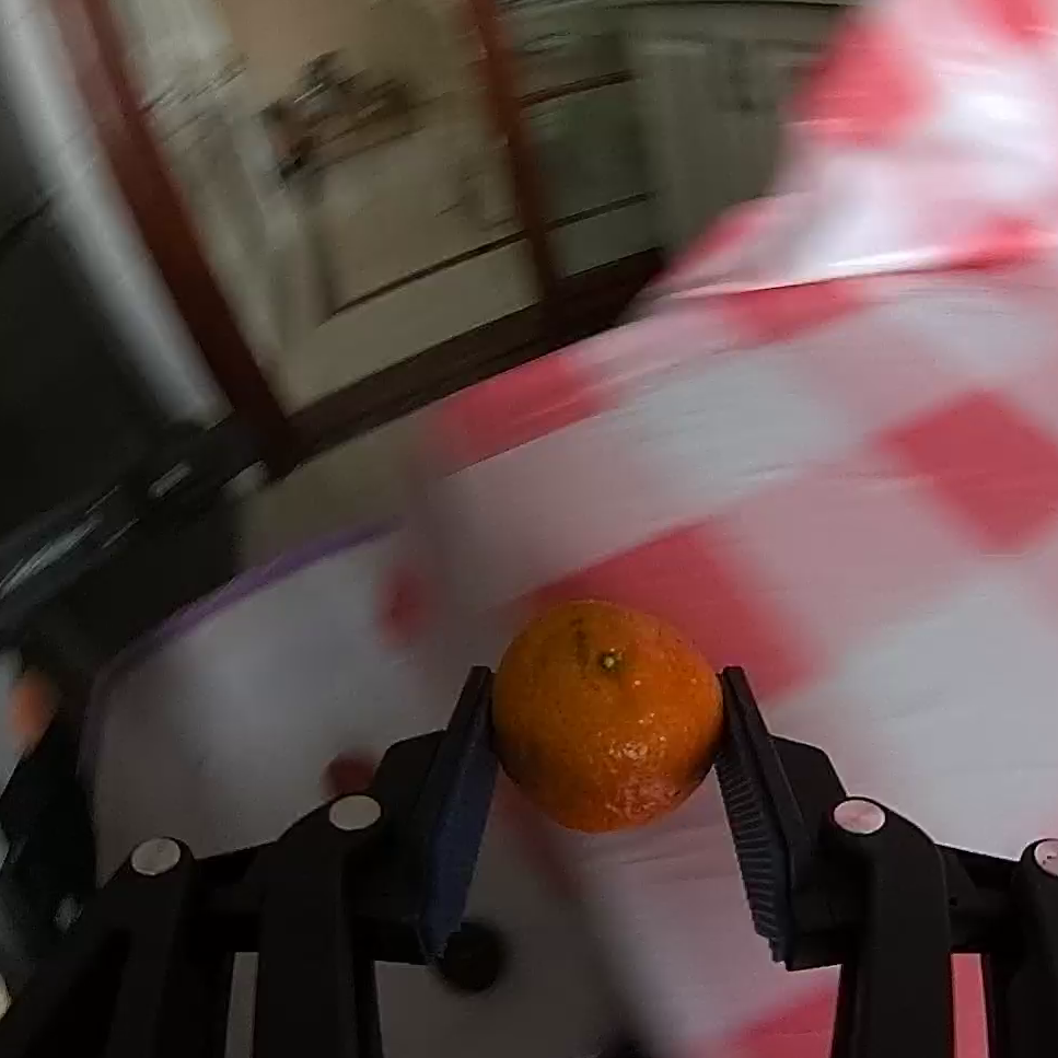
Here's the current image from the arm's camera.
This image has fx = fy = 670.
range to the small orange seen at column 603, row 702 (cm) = 9.8
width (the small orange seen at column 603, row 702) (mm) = 38
